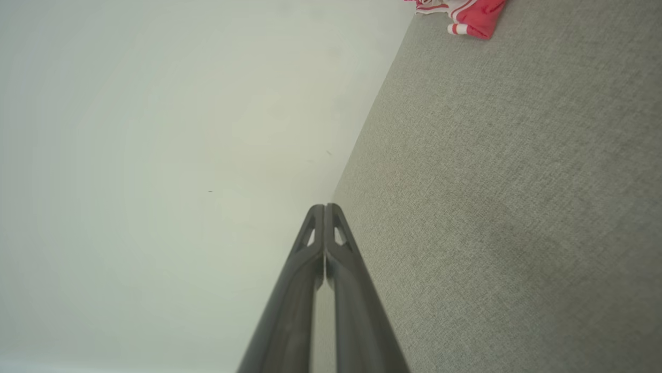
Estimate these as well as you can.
what depth is pixel (484, 259) at
Answer: 15.5 cm
Is it pixel (508, 99) or pixel (612, 109) that's farther from the camera?
Answer: Pixel (508, 99)
What's the z-distance of the garment from the camera?
Answer: 22.1 cm
